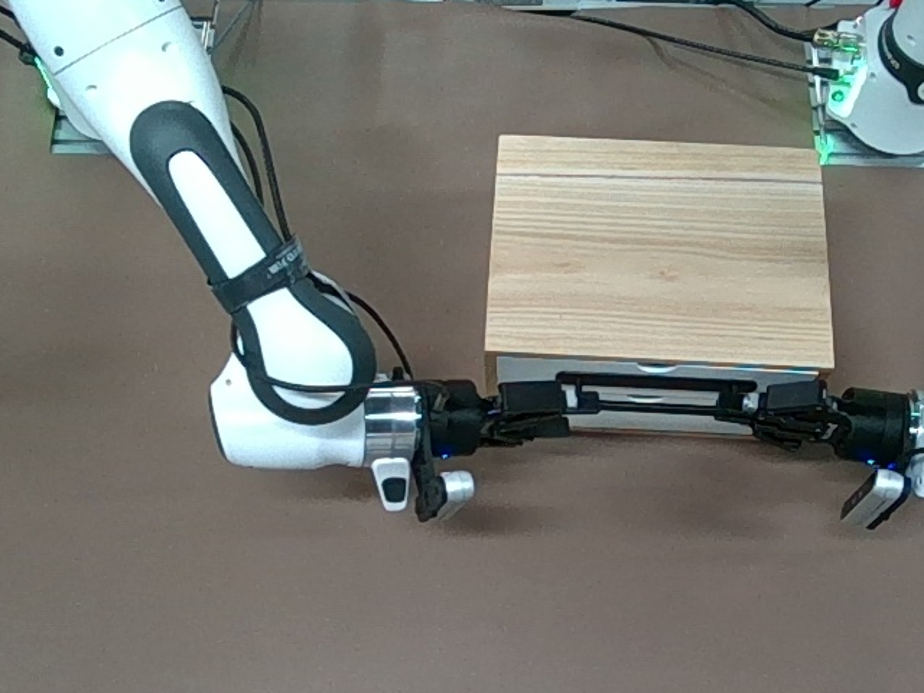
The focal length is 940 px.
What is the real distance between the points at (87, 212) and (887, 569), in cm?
109.8
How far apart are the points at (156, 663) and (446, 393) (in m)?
0.467
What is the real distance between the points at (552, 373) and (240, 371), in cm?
31.7
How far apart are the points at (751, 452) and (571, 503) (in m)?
0.226
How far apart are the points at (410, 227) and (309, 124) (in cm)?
21.7
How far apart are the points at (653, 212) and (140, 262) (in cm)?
66.1
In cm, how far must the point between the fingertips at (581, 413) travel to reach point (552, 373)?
5.5
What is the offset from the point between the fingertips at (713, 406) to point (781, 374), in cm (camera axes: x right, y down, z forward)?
6.1, -3.0, -3.0
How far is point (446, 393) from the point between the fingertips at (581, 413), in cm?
14.9
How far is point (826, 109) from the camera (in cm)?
127.7
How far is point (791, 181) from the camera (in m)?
0.994
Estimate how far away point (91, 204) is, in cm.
124.5
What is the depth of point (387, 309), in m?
1.191
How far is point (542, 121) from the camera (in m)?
1.275
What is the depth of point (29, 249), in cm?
122.1
